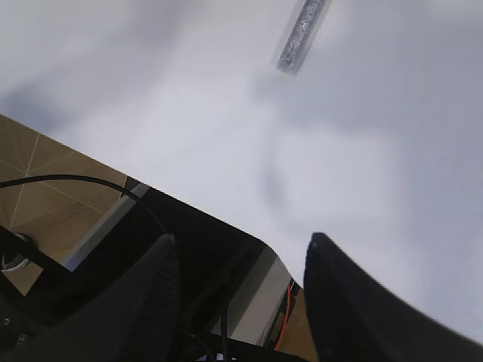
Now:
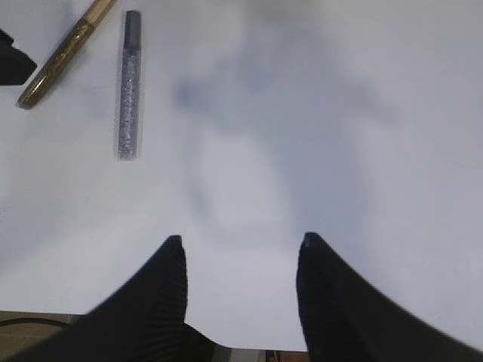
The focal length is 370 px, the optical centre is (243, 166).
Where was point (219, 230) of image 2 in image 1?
[345, 179]
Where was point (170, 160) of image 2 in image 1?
[326, 88]
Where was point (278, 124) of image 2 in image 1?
[462, 94]
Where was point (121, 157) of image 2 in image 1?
[280, 66]
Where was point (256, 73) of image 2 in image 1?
[464, 28]
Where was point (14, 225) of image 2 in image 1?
[149, 93]
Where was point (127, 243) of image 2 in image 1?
[247, 153]
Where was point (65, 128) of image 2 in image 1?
[233, 15]
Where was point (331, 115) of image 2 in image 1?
out of view
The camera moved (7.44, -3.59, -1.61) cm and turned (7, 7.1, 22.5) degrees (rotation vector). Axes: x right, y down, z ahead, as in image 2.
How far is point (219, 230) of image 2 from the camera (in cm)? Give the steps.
Same point in image 1: (345, 179)
Lens distortion: small
Corrected for the turn = (345, 179) rotated by (-7, -7.1, -22.5) degrees = (305, 192)
Disparity in x = 305 - 219 = 86 px
Pixels from centre = 305 - 243 = 62 px
Depth = (focal length * move right - pixels from centre * move ahead) / disparity = (370 * 7.44 - 62 * (-1.61)) / 86 = (2752.8 - (-99.82)) / 86 = 2852.62 / 86 = 33.2 cm
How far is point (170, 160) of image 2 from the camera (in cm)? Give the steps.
Same point in image 1: (326, 88)
Lens distortion: small
Corrected for the turn = (326, 88) rotated by (-7, -7.1, -22.5) degrees = (253, 118)
Disparity in x = 253 - 170 = 83 px
Pixels from centre = 253 - 243 = 10 px
Depth = (focal length * move right - pixels from centre * move ahead) / disparity = (370 * 7.44 - 10 * (-1.61)) / 83 = (2752.8 - (-16.1)) / 83 = 2768.9 / 83 = 33.4 cm
